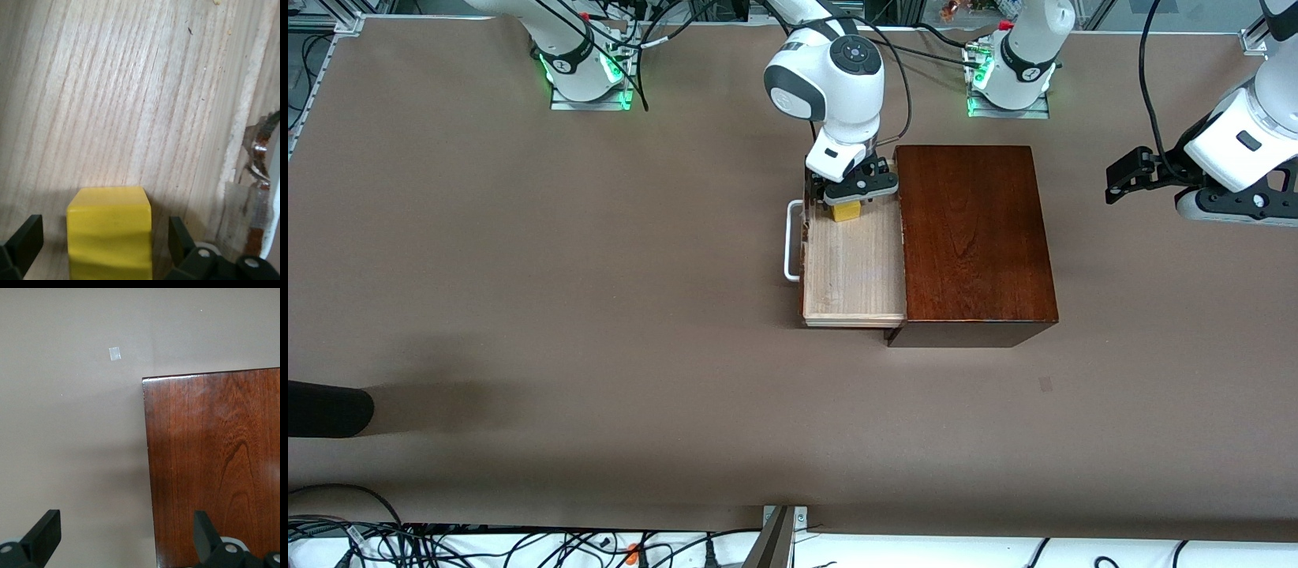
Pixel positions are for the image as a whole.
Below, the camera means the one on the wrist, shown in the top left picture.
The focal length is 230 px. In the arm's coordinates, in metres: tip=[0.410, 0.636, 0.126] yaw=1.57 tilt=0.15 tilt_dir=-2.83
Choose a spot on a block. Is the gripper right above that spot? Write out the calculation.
Block: pixel (109, 233)
Spot straight below the gripper: (108, 223)
Offset right in the image ≈ 0.003 m
Offset up in the image ≈ 0.002 m
Image right, in the arm's axes = (cos(yaw), sin(yaw)) = (cos(1.57), sin(1.57)) = (0.001, 1.000)
Image up, in the arm's axes = (-sin(yaw), cos(yaw)) = (-1.000, 0.001)
Move = offset right · image right + offset up · image up = 0.003 · (0.001, 1.000) + 0.002 · (-1.000, 0.001) = (-0.002, 0.003) m
Goal = tip + move = (0.410, 0.636) + (-0.002, 0.003) = (0.408, 0.639) m
Distance to move = √((-0.002)² + 0.003²) = 0.004 m
Lined up (within 0.02 m)? 0.004 < 0.02, so yes
